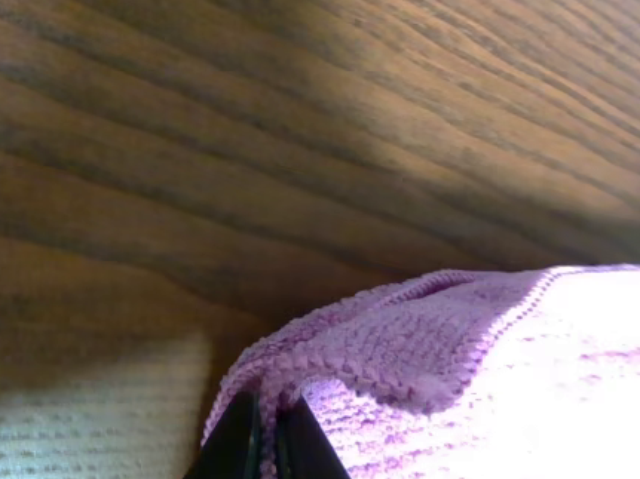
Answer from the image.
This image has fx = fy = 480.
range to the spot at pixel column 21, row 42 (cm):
8.3
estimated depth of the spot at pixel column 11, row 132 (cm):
8.4
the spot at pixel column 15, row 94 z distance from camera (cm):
8.4
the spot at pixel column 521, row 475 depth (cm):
17.7
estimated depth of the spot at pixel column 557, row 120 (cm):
17.9
